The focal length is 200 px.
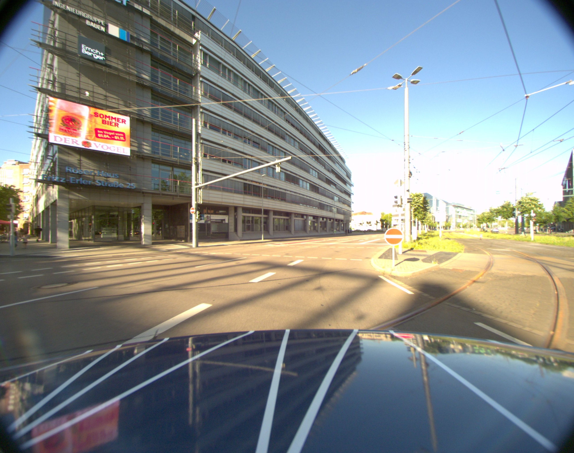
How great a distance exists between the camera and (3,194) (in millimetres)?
29306

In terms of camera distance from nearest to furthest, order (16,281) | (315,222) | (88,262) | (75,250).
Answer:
(16,281)
(88,262)
(75,250)
(315,222)

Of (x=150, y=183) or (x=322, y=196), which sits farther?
(x=322, y=196)

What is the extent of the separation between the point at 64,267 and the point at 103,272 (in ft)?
10.8

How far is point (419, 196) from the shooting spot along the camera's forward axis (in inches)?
966

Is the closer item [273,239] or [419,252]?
[419,252]

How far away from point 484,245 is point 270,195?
23.2 m

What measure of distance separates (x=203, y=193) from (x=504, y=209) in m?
50.0

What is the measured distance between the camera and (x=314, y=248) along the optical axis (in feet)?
55.9

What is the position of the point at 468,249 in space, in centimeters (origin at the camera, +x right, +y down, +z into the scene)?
(1189, 138, 1332)

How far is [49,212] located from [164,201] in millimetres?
14384

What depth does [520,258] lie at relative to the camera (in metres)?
9.63

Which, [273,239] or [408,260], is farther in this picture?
[273,239]

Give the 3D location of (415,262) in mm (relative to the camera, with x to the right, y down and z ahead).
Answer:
(5488, 1464, 8703)

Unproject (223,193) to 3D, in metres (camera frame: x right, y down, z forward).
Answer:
(-7.25, -3.98, 22.60)

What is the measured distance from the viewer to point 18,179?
60802mm

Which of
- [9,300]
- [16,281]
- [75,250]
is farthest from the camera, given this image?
[75,250]

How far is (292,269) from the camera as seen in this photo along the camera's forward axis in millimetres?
7987

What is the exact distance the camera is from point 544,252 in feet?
37.6

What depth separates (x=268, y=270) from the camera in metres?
7.61

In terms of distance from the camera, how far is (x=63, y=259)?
1230cm

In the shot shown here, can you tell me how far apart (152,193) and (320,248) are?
15.8 meters

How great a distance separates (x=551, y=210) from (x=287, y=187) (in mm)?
63800
